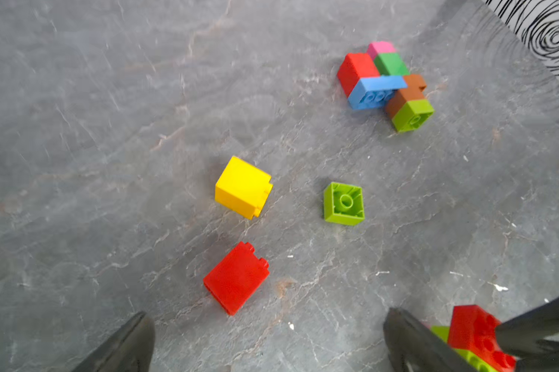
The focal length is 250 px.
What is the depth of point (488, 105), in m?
0.39
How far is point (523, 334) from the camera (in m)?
0.14
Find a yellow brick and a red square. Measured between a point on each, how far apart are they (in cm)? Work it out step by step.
Yellow brick: pixel (244, 187), depth ≈ 21.4 cm
Red square: pixel (240, 273), depth ≈ 18.5 cm
Gap across the image ≈ 5.9 cm
Depth gap = 21.4 - 18.5 = 2.9 cm
Total distance = √(gap across the image² + depth gap²) = √(5.9² + 2.9²) = 6.6 cm
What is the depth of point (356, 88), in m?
0.31
